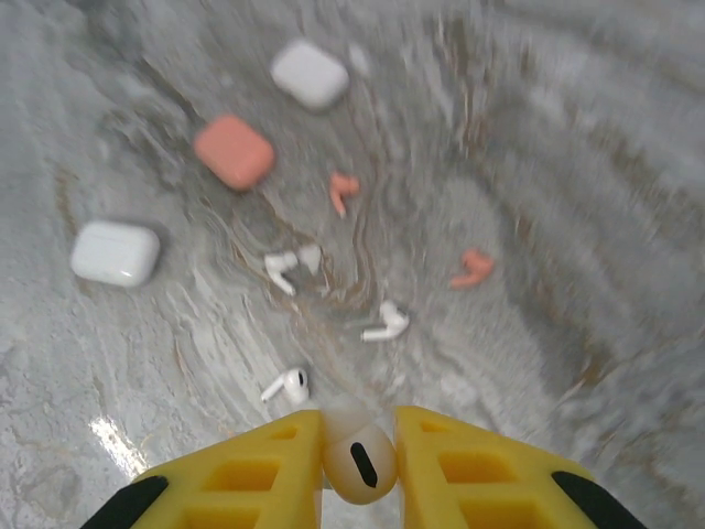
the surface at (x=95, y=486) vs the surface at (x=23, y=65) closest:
the surface at (x=95, y=486)
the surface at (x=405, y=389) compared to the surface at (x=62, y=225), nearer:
the surface at (x=405, y=389)
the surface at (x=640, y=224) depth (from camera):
296 mm
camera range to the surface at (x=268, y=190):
328 mm
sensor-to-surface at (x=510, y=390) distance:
268 mm
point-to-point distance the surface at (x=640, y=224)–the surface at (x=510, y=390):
150 mm
